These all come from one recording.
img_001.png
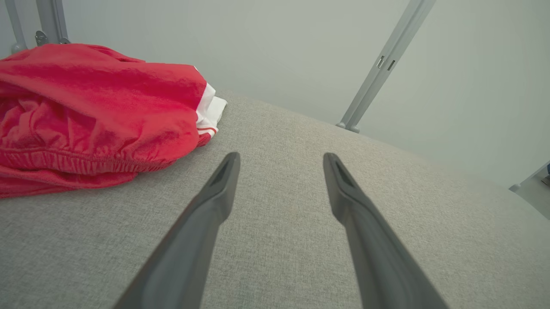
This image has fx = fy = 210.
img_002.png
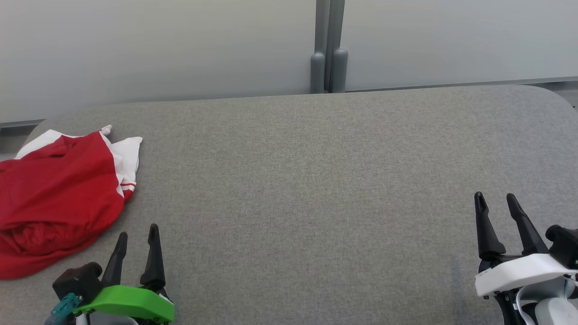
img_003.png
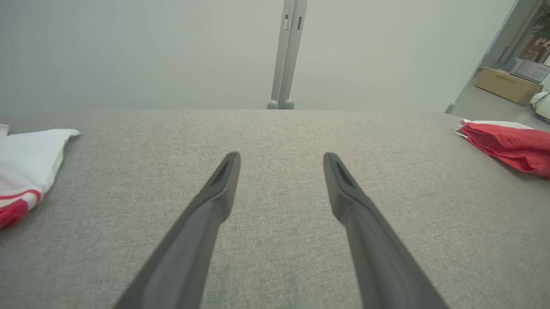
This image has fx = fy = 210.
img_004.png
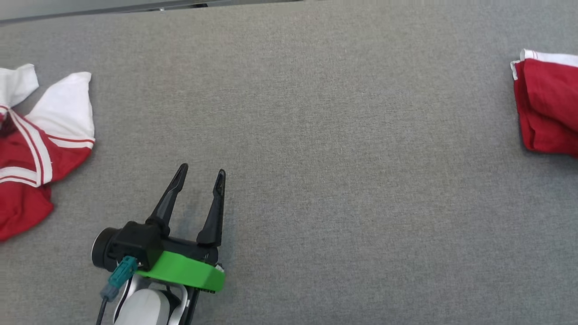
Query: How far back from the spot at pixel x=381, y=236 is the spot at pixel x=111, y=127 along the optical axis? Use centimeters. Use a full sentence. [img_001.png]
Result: The spot at pixel x=111, y=127 sits deeper in the scene than the spot at pixel x=381, y=236, by 7.5 centimeters.
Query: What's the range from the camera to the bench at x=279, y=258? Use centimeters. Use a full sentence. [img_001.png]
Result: In camera coordinates, the bench at x=279, y=258 has a depth of 17.7 centimeters.
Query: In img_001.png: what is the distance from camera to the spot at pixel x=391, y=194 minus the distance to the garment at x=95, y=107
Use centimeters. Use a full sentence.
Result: How much farther the spot at pixel x=391, y=194 is than the garment at x=95, y=107 from the camera: 14.1 centimeters.
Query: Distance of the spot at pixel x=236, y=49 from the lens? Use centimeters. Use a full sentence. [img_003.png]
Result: Relative to the camera, the spot at pixel x=236, y=49 sits at a depth of 56.7 centimeters.
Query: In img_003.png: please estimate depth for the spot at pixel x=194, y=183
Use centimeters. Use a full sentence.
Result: The range from the camera to the spot at pixel x=194, y=183 is 20.0 centimeters.
